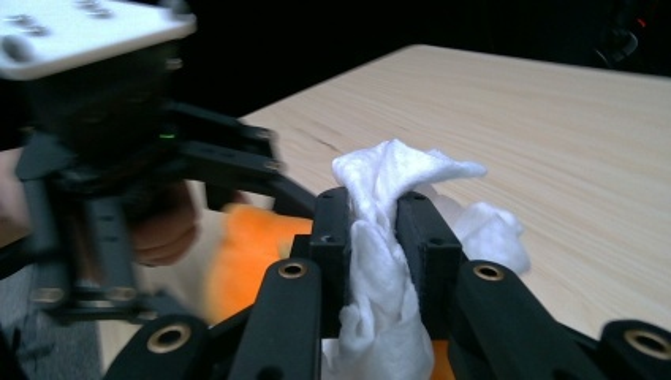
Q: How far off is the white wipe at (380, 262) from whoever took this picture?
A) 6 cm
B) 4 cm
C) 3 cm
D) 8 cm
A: D
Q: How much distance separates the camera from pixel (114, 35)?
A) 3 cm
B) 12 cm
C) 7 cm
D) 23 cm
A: B
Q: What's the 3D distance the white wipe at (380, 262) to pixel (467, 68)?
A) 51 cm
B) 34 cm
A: A
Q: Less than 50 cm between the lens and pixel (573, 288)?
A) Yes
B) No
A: A
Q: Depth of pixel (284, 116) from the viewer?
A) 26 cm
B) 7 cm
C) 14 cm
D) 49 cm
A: D
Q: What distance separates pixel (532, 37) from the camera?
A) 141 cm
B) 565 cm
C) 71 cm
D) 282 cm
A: A
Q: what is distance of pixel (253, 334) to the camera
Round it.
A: 5 cm
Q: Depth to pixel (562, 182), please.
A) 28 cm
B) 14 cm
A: A
